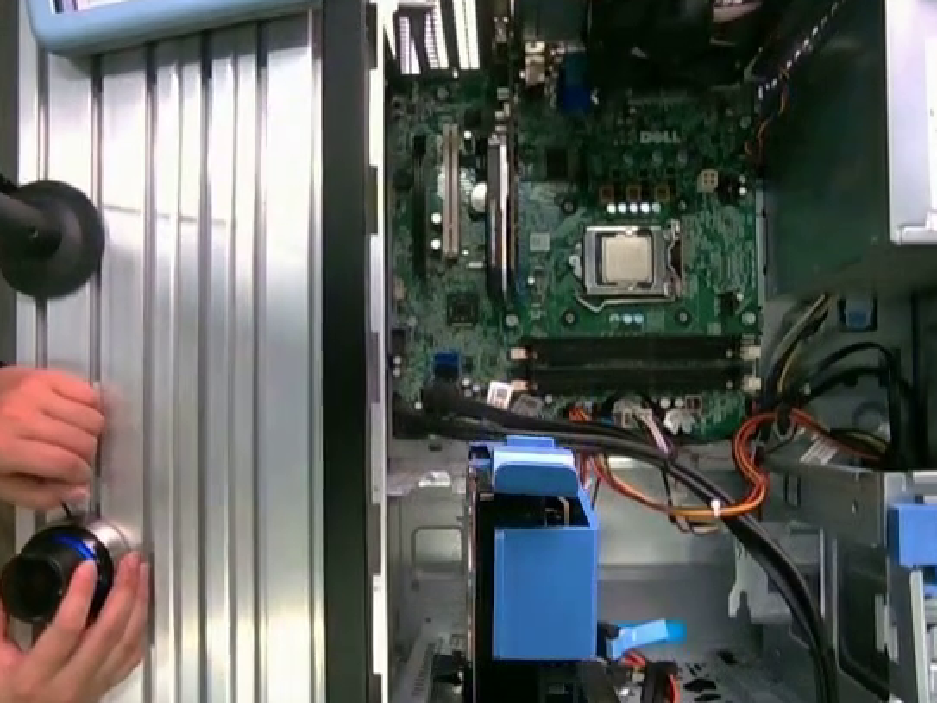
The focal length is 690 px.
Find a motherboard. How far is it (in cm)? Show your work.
Position in the image: (573, 251)
Endpoints: (574, 56), (574, 403)
Size in pixels = 403 − 56 = 347 px
True size ≈ 21.5 cm
Distance from the camera = focal length × true size ÷ size in pixels = 690 × 21.5 ÷ 347 = 42.8 cm
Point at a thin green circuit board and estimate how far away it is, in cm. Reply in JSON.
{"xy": [630, 163], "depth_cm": 45.0}
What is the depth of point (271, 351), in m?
0.477
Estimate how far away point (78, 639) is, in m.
0.428
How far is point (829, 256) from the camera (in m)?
0.370
